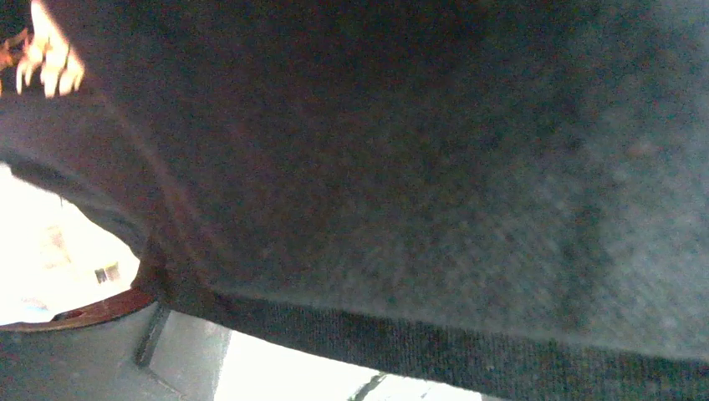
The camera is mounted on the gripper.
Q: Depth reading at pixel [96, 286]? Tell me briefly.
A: Pixel [96, 286] sits about 271mm away.
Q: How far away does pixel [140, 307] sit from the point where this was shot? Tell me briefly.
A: The depth is 77mm.
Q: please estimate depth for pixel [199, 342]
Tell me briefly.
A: Pixel [199, 342] sits about 103mm away.
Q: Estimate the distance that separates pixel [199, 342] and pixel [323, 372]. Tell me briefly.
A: Roughly 281mm.
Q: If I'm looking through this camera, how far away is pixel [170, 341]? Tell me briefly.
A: Roughly 87mm from the viewpoint.
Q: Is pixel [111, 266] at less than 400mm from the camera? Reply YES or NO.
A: YES
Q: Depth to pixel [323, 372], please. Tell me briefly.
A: Roughly 353mm.
